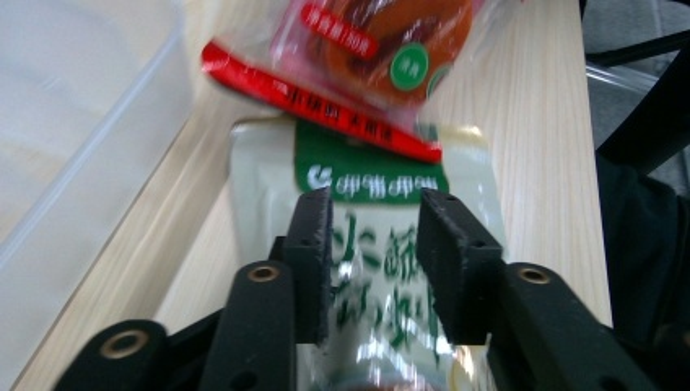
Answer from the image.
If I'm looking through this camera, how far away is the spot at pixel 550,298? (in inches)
Looks like 2.5 inches.

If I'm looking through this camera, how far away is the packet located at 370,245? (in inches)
Looks like 5.8 inches.

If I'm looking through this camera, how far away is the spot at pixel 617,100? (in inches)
Looks like 44.8 inches.

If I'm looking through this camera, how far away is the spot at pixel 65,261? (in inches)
Looks like 4.5 inches.

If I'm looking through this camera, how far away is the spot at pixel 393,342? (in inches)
Looks like 5.0 inches.

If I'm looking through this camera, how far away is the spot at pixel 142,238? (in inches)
Looks like 5.7 inches.

